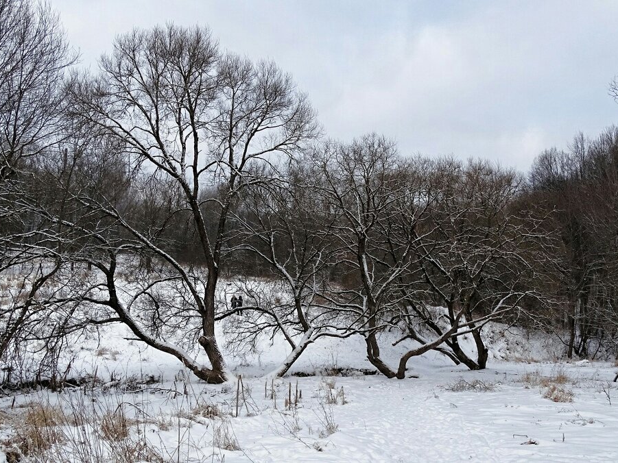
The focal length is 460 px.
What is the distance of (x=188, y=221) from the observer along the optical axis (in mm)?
14856

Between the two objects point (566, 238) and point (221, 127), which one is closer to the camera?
point (221, 127)

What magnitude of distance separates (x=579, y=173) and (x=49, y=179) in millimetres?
37124

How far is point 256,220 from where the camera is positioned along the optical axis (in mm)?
16849

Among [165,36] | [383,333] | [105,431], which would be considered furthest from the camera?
[383,333]

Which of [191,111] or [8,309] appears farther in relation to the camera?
[191,111]

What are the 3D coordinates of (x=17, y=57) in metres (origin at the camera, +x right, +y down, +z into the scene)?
(-5.92, -3.56, 9.95)

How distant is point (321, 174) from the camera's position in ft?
51.2

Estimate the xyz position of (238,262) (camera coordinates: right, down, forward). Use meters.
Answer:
(-2.63, 1.18, 17.70)

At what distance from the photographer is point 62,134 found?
11.0 meters

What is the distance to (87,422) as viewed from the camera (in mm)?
5054

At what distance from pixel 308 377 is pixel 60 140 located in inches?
403

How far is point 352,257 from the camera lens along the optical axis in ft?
66.7

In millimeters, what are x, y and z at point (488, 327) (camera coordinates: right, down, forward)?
(9324, 4963, 23283)

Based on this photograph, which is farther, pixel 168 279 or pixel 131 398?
pixel 168 279

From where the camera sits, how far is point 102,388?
11382mm

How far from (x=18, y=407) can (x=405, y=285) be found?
10.9m

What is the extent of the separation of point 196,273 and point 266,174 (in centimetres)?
578

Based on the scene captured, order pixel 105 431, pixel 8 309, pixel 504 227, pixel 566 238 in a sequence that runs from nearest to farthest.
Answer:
1. pixel 105 431
2. pixel 8 309
3. pixel 504 227
4. pixel 566 238

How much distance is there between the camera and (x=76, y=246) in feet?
40.4

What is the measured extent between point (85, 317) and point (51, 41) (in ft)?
22.2

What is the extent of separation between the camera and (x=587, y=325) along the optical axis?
2337 cm

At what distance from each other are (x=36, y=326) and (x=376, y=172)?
1052cm
